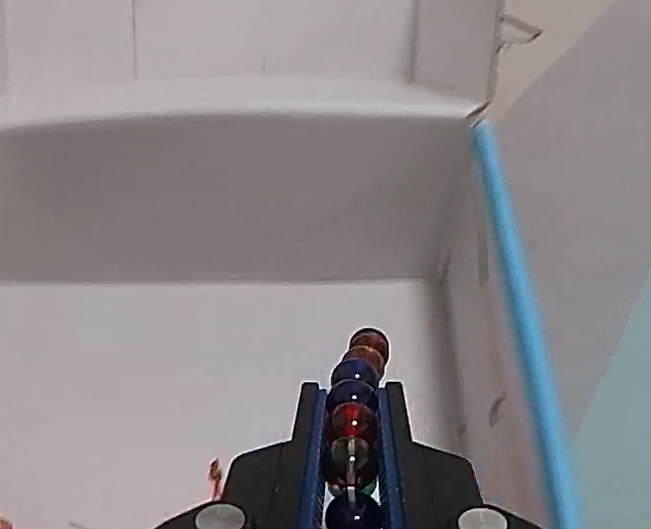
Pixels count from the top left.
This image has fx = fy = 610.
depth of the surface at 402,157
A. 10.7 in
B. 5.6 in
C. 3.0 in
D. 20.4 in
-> A
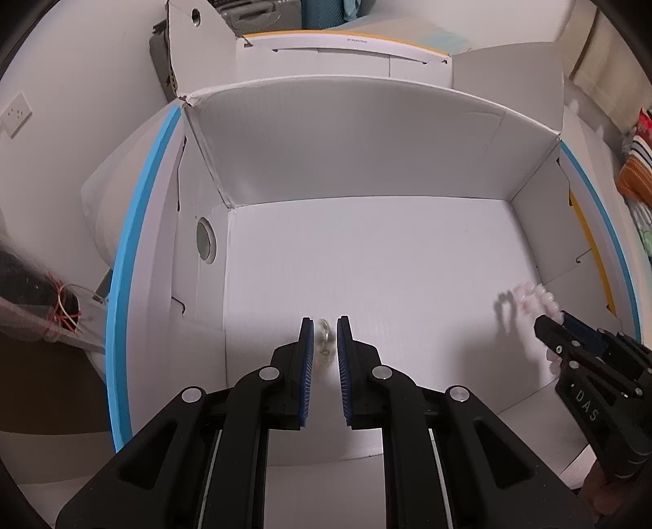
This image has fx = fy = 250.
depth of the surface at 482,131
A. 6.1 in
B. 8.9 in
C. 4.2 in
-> A
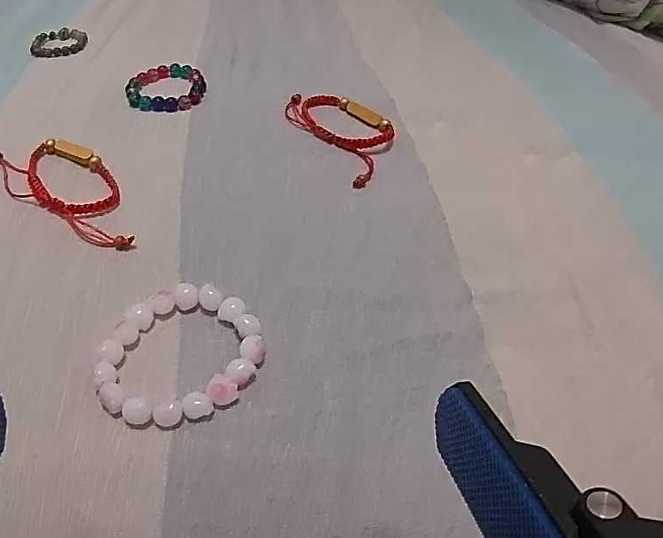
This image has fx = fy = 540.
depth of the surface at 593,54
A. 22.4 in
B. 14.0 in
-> A
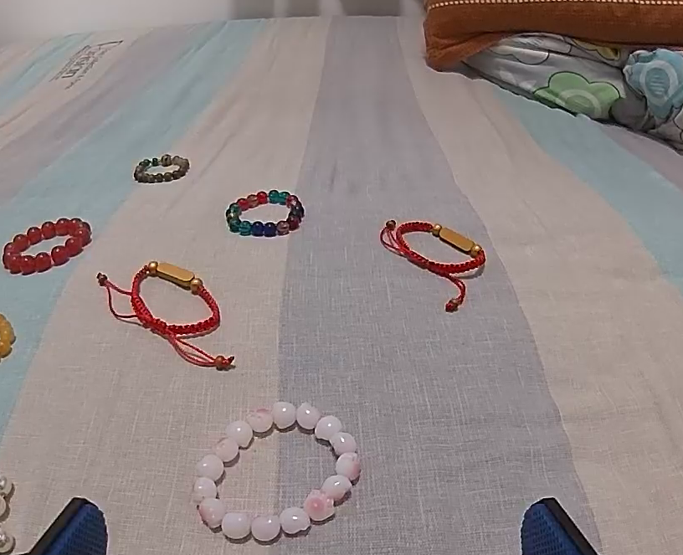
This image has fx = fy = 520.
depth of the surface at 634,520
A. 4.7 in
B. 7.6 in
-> B
